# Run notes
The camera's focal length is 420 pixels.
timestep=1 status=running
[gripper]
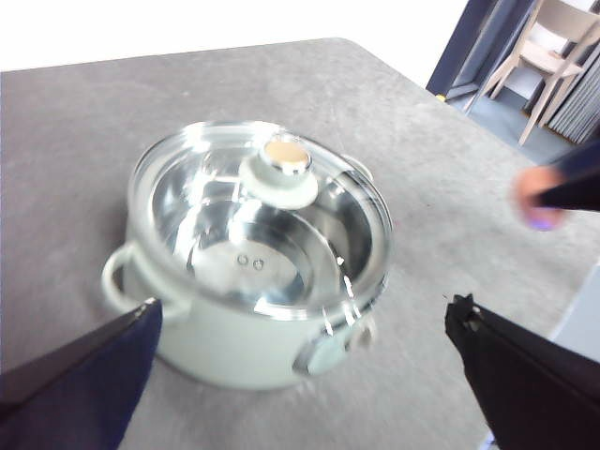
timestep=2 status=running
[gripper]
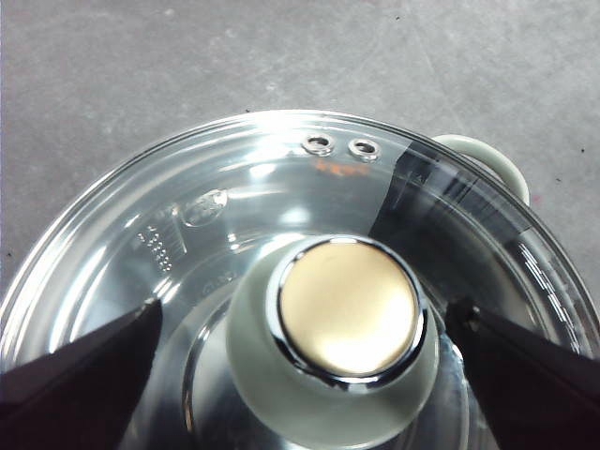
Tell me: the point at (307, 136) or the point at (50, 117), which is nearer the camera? point at (307, 136)
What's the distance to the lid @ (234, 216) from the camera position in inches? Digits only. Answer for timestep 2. 9
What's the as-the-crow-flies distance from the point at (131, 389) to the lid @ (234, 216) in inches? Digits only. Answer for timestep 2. 5
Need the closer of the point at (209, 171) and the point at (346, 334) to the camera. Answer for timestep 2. point at (346, 334)
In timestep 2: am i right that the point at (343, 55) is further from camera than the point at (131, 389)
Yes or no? yes
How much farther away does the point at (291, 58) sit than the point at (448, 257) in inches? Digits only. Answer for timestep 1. 13
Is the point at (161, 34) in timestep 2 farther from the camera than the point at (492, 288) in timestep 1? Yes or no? no
